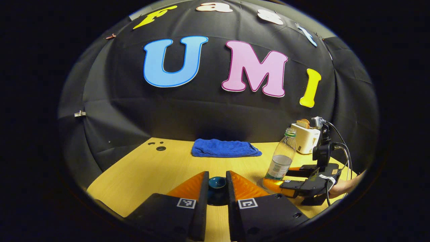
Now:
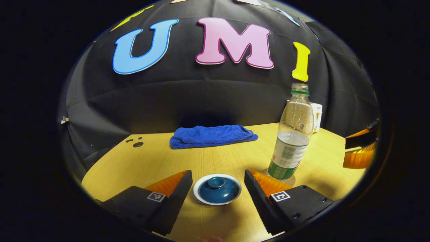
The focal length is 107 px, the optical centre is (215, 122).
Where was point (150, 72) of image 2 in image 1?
[181, 89]
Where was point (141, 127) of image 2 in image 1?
[162, 132]
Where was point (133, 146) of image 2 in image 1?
[156, 149]
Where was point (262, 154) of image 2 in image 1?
[262, 167]
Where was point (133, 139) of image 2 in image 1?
[155, 143]
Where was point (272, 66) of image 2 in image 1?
[283, 95]
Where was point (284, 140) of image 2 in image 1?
[275, 160]
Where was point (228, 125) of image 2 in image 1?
[239, 141]
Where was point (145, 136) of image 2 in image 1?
[167, 141]
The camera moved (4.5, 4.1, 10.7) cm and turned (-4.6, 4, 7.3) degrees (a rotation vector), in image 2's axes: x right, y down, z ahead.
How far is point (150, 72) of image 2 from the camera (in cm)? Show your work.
In image 1: (181, 89)
Lens distortion: too large to triangulate
Estimated depth ≈ 32.2 cm
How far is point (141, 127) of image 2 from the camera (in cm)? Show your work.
In image 1: (162, 132)
Lens distortion: too large to triangulate
Estimated depth ≈ 46.1 cm
